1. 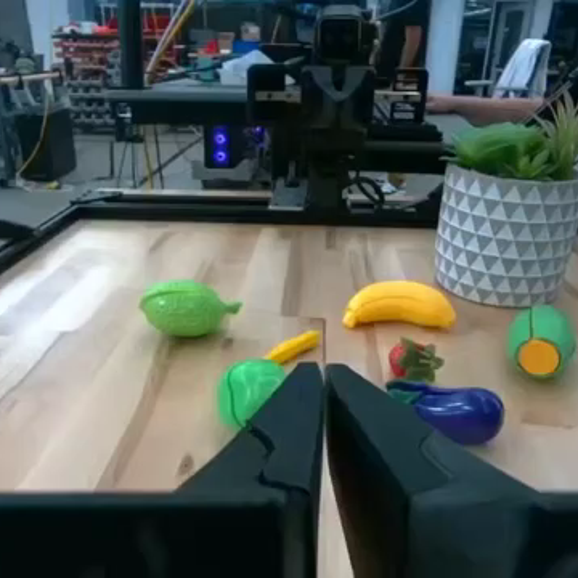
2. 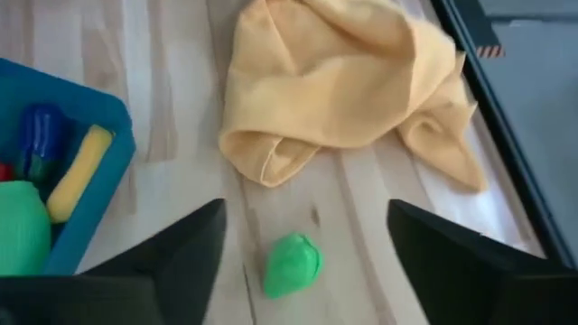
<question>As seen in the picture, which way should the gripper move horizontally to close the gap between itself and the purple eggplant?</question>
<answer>Left</answer>
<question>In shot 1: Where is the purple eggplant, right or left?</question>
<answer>Right</answer>
